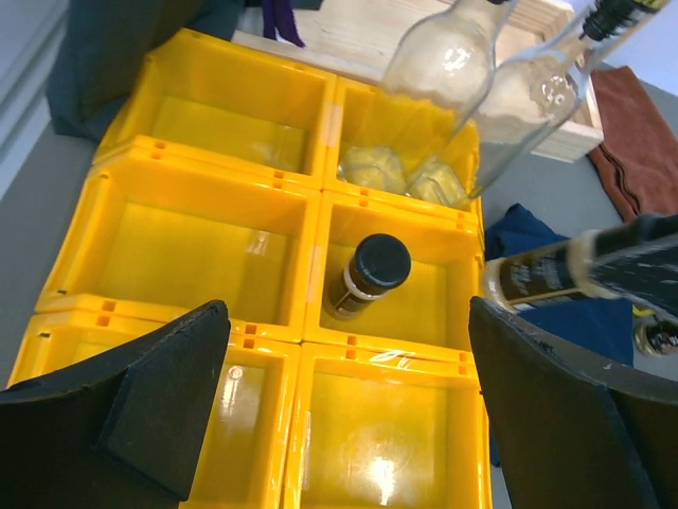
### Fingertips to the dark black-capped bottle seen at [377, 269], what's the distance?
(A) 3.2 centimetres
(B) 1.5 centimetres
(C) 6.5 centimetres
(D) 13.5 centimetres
(D) 13.5 centimetres

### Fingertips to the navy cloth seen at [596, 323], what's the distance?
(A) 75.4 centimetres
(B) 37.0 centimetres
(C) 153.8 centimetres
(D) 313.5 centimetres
(B) 37.0 centimetres

